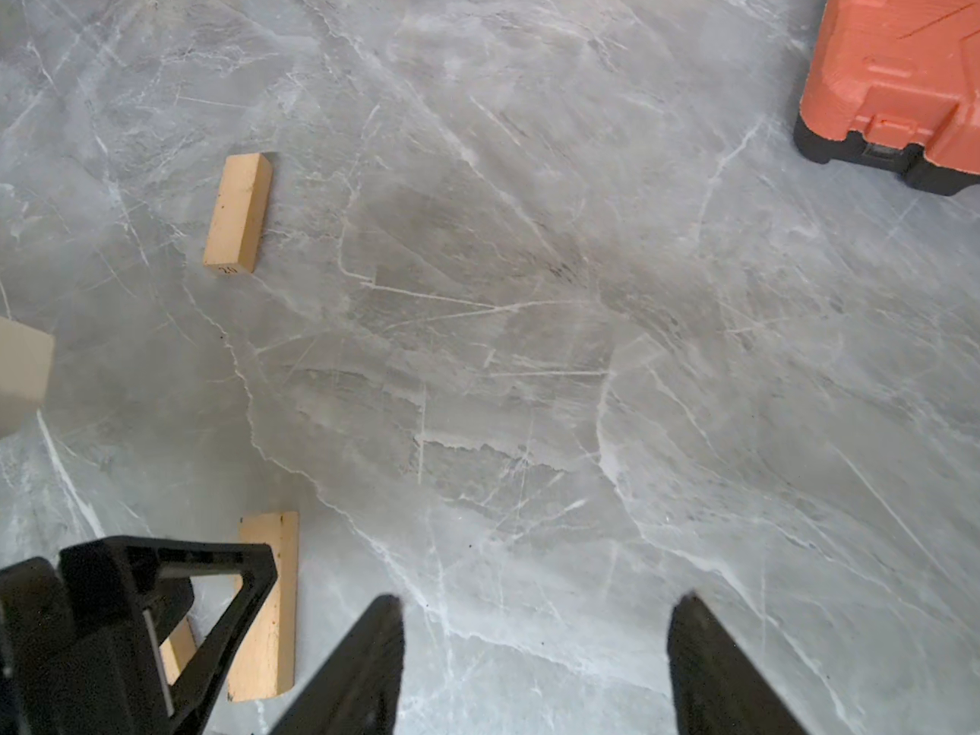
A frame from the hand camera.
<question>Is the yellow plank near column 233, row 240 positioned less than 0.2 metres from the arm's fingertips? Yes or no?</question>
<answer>No</answer>
